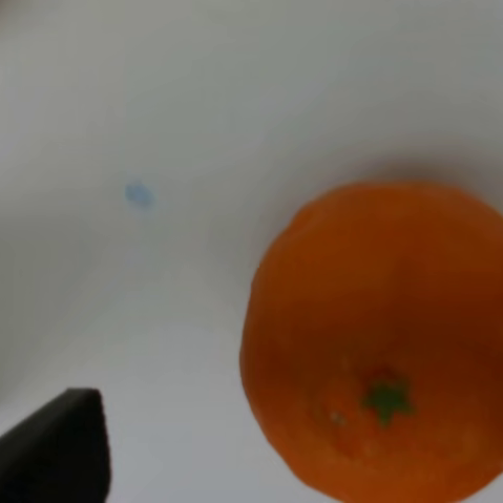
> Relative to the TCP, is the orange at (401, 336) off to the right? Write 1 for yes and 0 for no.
1
